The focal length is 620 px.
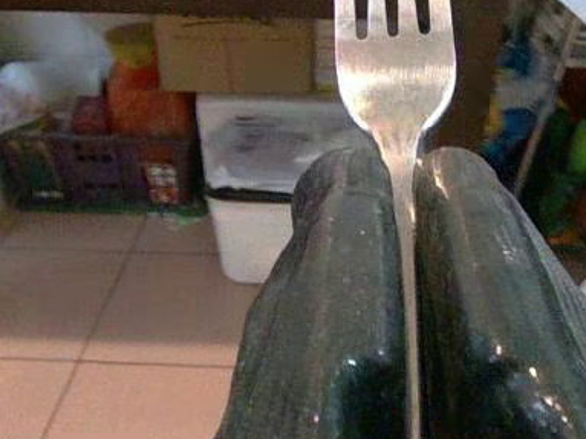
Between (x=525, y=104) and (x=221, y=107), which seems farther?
(x=221, y=107)

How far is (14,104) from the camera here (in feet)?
4.162

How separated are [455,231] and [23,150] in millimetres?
1373

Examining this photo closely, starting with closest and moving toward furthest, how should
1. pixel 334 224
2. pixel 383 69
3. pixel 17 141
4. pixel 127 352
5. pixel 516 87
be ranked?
pixel 334 224
pixel 383 69
pixel 516 87
pixel 127 352
pixel 17 141

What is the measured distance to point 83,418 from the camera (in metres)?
0.995

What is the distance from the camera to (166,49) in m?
1.153

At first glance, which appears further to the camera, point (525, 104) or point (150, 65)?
point (150, 65)

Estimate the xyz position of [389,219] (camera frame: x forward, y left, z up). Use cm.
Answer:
(7.4, -1.2, 0.0)

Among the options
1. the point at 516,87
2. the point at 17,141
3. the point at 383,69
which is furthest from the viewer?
the point at 17,141

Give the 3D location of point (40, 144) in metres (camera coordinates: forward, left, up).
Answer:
(1.299, 0.512, 0.156)

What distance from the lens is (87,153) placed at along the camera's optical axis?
130.7 centimetres

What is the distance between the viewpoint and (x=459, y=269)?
0.215 feet

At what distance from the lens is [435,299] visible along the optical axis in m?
0.069

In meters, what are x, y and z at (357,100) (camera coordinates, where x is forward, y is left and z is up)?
(0.111, -0.012, 0.022)

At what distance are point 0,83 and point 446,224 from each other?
4.424 feet

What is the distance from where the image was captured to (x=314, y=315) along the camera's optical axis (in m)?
0.061

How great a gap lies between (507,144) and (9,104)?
960mm

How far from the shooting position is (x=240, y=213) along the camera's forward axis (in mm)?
1074

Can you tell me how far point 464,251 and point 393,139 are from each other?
41 mm

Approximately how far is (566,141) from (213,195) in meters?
0.621

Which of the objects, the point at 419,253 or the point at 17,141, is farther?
the point at 17,141

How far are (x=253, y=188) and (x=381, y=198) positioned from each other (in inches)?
37.64

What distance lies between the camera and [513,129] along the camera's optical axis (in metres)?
0.974
